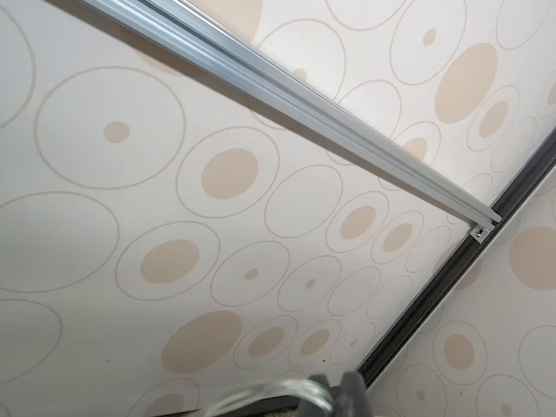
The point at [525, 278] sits 26.9 inches from the camera.
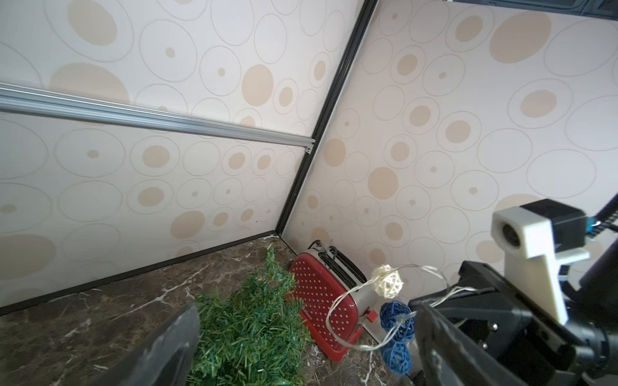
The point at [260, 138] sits 26.6 inches from the camera.
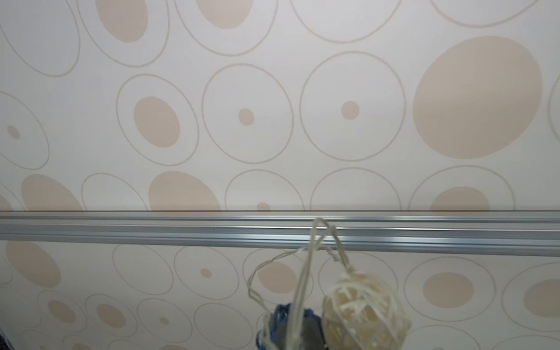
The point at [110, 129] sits 14.8 inches from the camera.
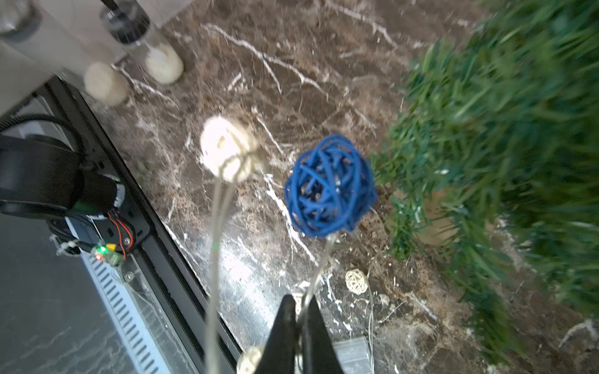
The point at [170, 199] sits 13.8 inches from the camera.
